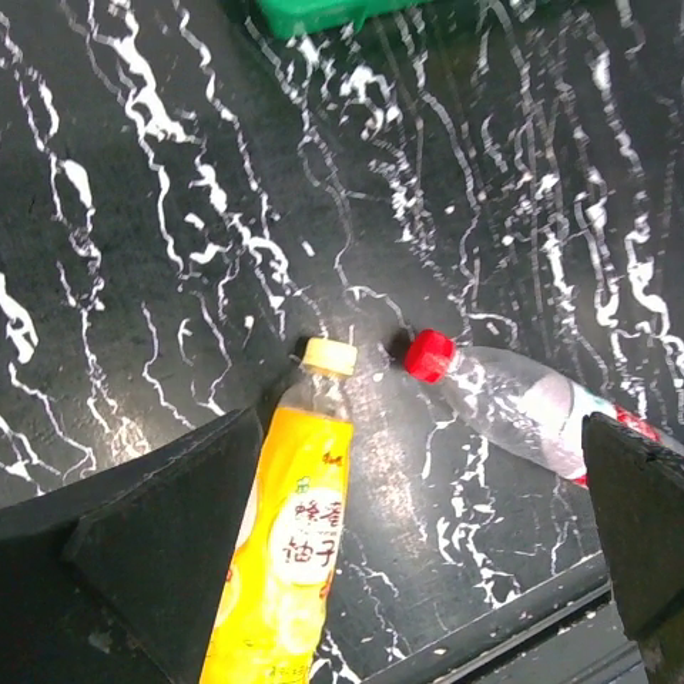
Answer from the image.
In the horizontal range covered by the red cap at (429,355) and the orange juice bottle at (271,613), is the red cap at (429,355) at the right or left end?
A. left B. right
B.
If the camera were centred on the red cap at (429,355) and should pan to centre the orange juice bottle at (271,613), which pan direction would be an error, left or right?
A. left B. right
B.
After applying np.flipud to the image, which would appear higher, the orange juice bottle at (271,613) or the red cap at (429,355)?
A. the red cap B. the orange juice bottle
B.
